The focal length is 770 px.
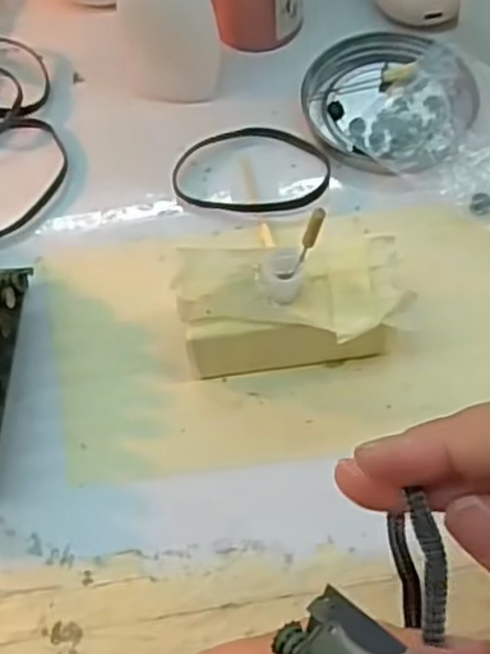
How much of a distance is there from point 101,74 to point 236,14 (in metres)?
0.072

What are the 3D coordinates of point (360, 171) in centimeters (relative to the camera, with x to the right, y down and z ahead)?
(5.2, -6.8, 35.5)

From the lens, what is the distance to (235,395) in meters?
0.306

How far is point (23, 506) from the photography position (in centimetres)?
28.9

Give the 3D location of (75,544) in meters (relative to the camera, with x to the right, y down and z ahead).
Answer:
(-0.062, 0.080, 0.280)

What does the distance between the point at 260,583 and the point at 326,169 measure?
0.187 m

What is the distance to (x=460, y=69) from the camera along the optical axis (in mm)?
376

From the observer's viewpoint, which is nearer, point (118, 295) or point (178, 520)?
point (178, 520)

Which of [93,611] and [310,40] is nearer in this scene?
[93,611]

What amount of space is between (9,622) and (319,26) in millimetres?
317

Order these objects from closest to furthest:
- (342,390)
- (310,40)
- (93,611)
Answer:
(93,611) < (342,390) < (310,40)

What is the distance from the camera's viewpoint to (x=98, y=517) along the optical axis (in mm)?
285

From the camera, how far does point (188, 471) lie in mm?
292

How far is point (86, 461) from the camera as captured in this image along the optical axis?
11.66 inches

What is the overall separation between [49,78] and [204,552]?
251mm

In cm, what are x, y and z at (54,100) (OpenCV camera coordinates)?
(-9.1, -10.7, 39.2)

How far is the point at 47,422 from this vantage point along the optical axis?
0.306 m

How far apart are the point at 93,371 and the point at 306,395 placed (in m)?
0.087

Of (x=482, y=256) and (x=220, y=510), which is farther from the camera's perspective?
(x=482, y=256)

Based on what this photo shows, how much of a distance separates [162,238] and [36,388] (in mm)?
86

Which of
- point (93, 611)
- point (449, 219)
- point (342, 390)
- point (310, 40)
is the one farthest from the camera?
point (310, 40)

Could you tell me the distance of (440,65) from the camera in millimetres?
378

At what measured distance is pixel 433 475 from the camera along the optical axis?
0.556ft
